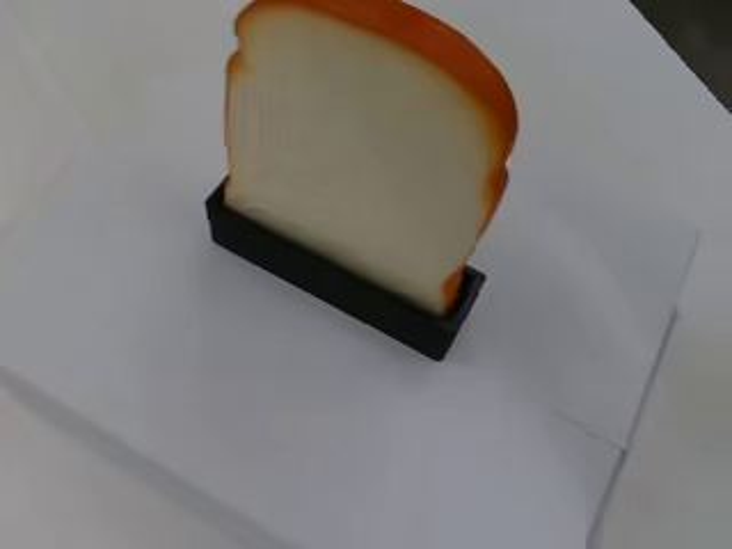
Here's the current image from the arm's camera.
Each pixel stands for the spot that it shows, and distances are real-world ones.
spatial distance the spot at (1, 296) to the spot at (62, 442) = 8cm
spatial distance the spot at (165, 458) to the spot at (252, 511) = 5cm
sensor-to-spot at (614, 524) distance = 34cm
real distance the spot at (234, 497) to the spot at (614, 524) = 18cm
the spot at (197, 520) observed depth = 32cm
